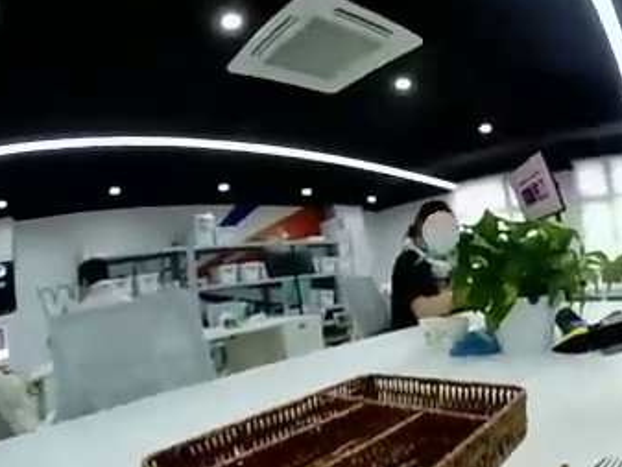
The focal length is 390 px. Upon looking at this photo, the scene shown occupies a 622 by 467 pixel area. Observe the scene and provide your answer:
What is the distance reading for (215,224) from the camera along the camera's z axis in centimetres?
471.8

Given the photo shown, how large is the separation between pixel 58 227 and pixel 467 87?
4.620 m

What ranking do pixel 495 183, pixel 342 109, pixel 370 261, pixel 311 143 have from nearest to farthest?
pixel 342 109
pixel 311 143
pixel 495 183
pixel 370 261

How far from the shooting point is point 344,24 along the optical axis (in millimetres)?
2066

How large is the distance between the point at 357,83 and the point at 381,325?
2.204 meters

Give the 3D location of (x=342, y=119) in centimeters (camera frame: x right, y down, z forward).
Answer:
(27.2, -117.0, 384.2)

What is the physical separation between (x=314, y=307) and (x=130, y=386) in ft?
11.236

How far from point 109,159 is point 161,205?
1.162m

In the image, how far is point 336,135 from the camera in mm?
4216

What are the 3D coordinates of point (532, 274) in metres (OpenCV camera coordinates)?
(0.429, 0.062, 0.675)

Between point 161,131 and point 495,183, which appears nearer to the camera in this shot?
point 161,131

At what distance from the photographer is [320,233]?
584.8 cm

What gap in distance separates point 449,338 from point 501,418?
23.93 inches

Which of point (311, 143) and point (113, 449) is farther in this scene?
point (311, 143)

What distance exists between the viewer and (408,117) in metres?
3.860

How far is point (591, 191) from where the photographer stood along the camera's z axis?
4.029 meters

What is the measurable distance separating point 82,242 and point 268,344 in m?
2.839

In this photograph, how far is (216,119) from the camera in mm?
3489

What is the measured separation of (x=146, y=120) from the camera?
10.518 feet

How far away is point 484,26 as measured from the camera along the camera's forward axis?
229.3cm

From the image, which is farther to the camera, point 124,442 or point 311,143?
point 311,143

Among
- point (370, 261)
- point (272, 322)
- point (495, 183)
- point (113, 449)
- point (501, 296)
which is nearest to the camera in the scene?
point (113, 449)

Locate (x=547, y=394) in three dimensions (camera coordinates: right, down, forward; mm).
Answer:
(331, 213, 440)
